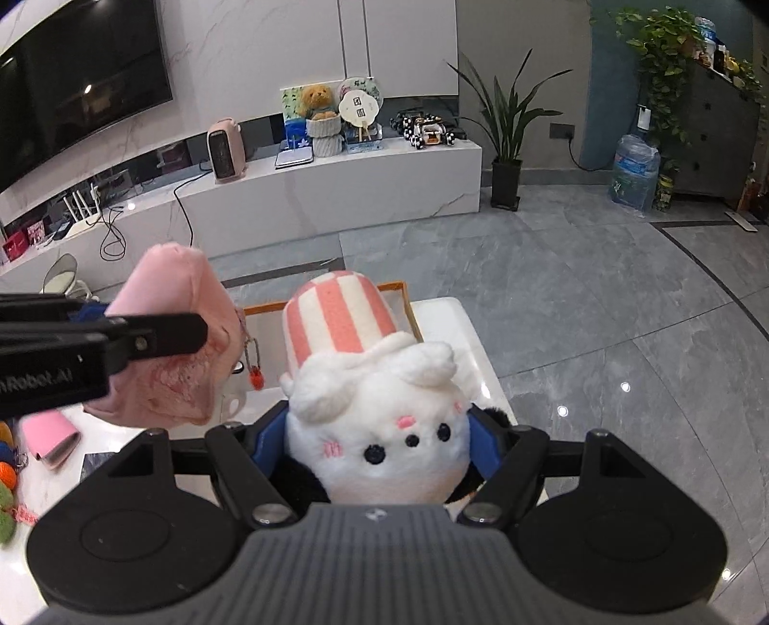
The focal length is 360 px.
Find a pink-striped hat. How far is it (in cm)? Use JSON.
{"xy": [337, 311], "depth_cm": 13.4}
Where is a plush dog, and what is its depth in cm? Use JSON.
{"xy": [316, 98], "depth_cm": 118.8}
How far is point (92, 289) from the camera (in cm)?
131.9
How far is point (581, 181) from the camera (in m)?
1.732
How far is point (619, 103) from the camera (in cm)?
138.9
